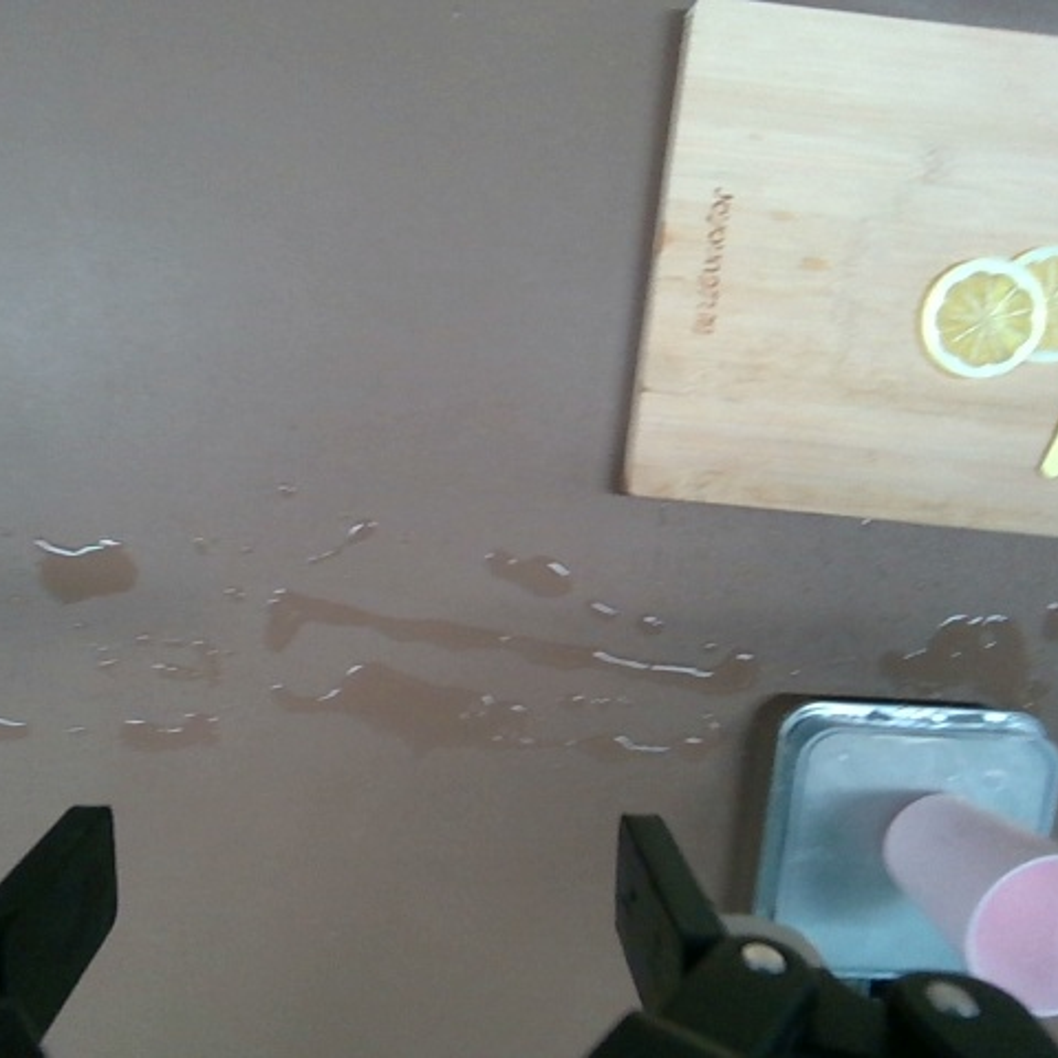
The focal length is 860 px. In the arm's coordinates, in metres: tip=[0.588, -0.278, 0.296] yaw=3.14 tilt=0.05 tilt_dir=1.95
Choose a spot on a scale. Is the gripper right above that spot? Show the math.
Scale: pixel (856, 776)
Going straight down, the gripper lands at: (392, 578)
Error right in the picture ≈ 0.241 m
Error up in the picture ≈ -0.105 m
Picture right, in the arm's axes = (cos(yaw), sin(yaw)) = (cos(3.14), sin(3.14)) = (-1.000, 0.002)
Picture up, in the arm's axes = (-sin(yaw), cos(yaw)) = (-0.002, -1.000)
Move = error right * picture right + error up * picture up = 0.241 * (-1.000, 0.002) + (-0.105) * (-0.002, -1.000) = (-0.241, 0.105) m
Target = tip + move = (0.588, -0.278) + (-0.241, 0.105) = (0.347, -0.173) m
Length of the move = sqrt((-0.241)^2 + 0.105^2) = 0.263 m
Lined up (within 0.02 m)? 0.263 >= 0.02, so no
